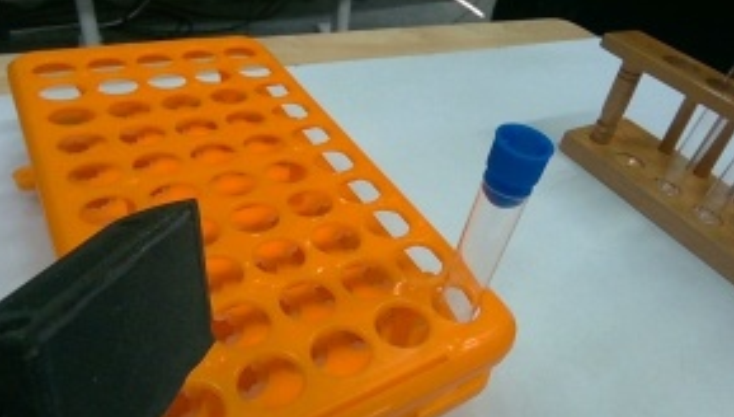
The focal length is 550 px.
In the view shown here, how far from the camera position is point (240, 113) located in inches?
10.56

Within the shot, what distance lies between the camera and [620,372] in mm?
232

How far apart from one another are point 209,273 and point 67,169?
76 mm

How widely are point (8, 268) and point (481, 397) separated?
201mm

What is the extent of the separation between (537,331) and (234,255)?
138mm

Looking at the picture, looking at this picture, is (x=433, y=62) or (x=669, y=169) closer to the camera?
(x=669, y=169)

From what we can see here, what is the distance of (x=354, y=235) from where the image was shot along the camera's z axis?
8.36 inches

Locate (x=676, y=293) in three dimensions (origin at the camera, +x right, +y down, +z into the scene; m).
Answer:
(0.163, 0.045, 0.275)

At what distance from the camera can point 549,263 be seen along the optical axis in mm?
282

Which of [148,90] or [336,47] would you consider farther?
[336,47]

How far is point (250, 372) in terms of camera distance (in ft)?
0.537

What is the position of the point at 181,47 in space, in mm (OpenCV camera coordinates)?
(-100, -88, 310)

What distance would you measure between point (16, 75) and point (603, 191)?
0.323 meters

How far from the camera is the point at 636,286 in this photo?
27.6 centimetres

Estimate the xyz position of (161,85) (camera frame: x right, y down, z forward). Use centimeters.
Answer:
(-10.1, -6.1, 28.5)

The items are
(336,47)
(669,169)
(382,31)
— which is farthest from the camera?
(382,31)

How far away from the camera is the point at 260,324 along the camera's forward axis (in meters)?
0.176

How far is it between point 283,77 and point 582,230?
18.8 cm

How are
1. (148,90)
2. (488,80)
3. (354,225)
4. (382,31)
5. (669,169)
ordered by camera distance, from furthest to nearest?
(382,31)
(488,80)
(669,169)
(148,90)
(354,225)

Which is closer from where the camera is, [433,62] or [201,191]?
[201,191]

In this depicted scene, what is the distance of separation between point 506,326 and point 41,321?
0.502 feet

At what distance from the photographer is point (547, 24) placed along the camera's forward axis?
63.7cm

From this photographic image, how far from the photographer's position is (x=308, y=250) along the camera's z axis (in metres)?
0.201
